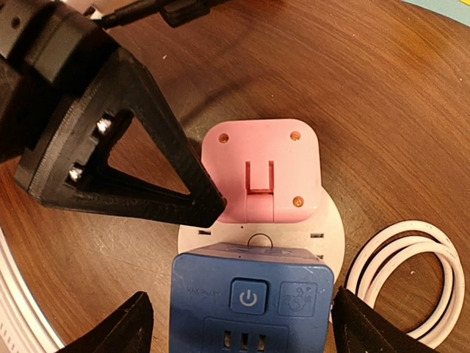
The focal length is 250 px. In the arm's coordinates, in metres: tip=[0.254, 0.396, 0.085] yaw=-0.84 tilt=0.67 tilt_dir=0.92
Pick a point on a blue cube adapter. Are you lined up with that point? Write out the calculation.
Blue cube adapter: at (251, 298)
Spot straight below the gripper: (242, 308)
Gap right in the image ≈ 0.006 m
Gap up in the image ≈ 0.008 m
Image right, in the arm's axes = (cos(yaw), sin(yaw)) = (cos(-0.84), sin(-0.84)) = (0.667, -0.745)
Image up, in the arm's axes = (-sin(yaw), cos(yaw)) = (0.745, 0.667)
Move = gap right × image right + gap up × image up = 0.006 × (0.667, -0.745) + 0.008 × (0.745, 0.667) = (0.010, 0.001) m
Goal = tip + move = (0.254, 0.396) + (0.010, 0.001) = (0.264, 0.397) m
Distance to move = √(0.010² + 0.001²) = 0.010 m
Lined up (within 0.02 m)? 0.010 < 0.02, so yes
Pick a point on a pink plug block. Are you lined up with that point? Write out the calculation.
Pink plug block: at (261, 168)
Spot straight below the gripper: (242, 308)
Gap right in the image ≈ 0.007 m
Gap up in the image ≈ 0.066 m
Image right, in the arm's axes = (cos(yaw), sin(yaw)) = (cos(-0.84), sin(-0.84)) = (0.667, -0.745)
Image up, in the arm's axes = (-sin(yaw), cos(yaw)) = (0.745, 0.667)
Move = gap right × image right + gap up × image up = 0.007 × (0.667, -0.745) + 0.066 × (0.745, 0.667) = (0.054, 0.039) m
Goal = tip + move = (0.254, 0.396) + (0.054, 0.039) = (0.308, 0.435) m
Distance to move = √(0.054² + 0.039²) = 0.067 m
Lined up (within 0.02 m)? 0.067 ≥ 0.02, so no
